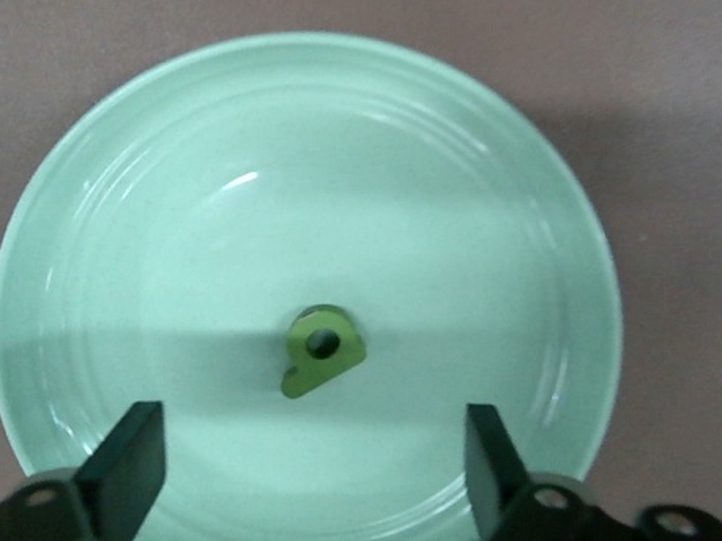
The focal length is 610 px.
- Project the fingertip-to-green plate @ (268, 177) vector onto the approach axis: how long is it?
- 5 centimetres.
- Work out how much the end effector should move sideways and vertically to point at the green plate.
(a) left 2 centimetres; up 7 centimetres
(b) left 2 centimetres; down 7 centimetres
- a
